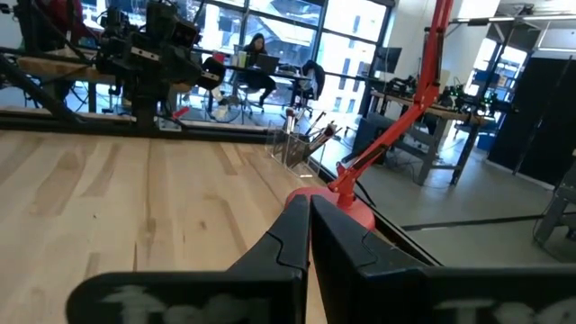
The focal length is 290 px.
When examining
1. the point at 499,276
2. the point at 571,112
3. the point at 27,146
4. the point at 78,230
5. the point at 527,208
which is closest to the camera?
the point at 499,276

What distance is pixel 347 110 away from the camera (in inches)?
210.02

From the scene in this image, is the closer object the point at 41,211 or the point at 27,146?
the point at 41,211

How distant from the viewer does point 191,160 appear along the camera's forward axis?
61.0cm

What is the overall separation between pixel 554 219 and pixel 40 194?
3118 mm

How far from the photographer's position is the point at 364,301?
54 millimetres

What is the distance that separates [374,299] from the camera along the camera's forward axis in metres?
0.050

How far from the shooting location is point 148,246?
1.134ft

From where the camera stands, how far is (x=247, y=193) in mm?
519

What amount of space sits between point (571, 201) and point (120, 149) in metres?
2.897

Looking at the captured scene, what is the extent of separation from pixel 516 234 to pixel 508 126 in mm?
2522

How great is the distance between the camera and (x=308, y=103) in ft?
17.073

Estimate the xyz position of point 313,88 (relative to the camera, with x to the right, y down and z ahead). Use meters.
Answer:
(0.481, -1.229, 5.146)

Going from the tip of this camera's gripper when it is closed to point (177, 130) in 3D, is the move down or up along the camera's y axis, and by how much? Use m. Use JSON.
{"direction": "up", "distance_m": 0.085}

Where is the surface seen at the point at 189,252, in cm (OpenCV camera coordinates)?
(-11.6, 11.2, 34.9)

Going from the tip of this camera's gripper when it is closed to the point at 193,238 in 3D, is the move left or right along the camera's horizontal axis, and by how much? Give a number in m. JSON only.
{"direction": "left", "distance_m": 0.131}

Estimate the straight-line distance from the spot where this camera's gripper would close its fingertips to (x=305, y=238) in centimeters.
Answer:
3.7

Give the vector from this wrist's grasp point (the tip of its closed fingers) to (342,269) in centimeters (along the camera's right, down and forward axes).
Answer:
(0.2, 0.7, -4.3)

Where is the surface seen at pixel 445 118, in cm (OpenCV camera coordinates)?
(164.9, -41.5, 300.3)

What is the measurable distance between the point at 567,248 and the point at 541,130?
7.701 feet

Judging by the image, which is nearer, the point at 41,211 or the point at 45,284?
the point at 45,284

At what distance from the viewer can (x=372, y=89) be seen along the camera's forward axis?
4.092 meters

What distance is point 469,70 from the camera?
410.8 centimetres

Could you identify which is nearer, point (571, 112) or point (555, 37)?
point (571, 112)

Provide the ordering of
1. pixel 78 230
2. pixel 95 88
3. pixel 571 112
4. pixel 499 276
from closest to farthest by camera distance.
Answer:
pixel 499 276 → pixel 78 230 → pixel 95 88 → pixel 571 112

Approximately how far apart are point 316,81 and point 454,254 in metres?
3.748

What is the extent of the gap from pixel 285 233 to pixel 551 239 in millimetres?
3343
